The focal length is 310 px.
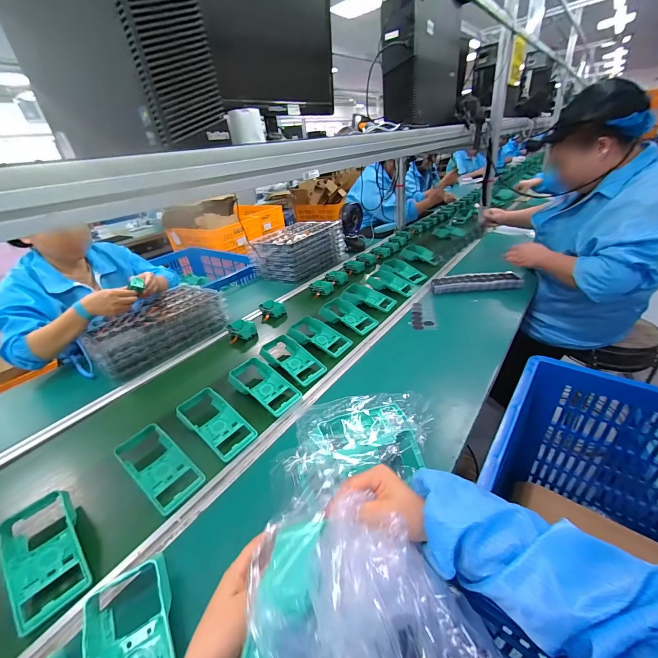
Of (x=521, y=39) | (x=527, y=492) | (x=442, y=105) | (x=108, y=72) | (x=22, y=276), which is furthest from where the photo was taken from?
(x=521, y=39)

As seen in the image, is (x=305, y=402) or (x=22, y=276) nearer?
(x=305, y=402)

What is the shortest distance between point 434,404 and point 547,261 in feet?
2.02

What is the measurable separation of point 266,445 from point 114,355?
50.6 centimetres

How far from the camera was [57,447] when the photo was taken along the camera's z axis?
0.70m

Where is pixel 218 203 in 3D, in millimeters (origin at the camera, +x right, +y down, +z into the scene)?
(-842, -958, 2336)

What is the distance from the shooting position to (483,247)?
1262 mm

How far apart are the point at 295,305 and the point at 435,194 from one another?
4.284 feet

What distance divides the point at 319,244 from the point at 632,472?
117.0cm

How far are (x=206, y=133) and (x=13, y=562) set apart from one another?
2.179ft

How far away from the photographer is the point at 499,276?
1088 mm

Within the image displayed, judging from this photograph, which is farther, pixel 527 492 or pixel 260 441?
pixel 527 492

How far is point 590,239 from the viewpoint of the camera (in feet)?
2.83

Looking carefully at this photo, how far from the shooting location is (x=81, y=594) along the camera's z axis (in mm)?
412

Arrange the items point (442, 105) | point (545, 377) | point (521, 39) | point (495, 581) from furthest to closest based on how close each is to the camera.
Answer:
point (521, 39), point (442, 105), point (545, 377), point (495, 581)

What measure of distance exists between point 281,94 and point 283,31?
0.12m

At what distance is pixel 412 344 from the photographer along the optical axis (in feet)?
2.84

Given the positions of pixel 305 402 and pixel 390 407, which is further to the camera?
pixel 305 402

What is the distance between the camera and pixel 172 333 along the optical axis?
0.90m

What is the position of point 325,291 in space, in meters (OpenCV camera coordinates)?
(-0.014, -0.140, 1.142)

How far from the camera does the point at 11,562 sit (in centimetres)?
43.3

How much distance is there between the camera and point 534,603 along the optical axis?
0.27 metres

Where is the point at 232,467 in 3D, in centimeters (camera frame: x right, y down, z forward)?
(-17.5, 25.1, 55.9)
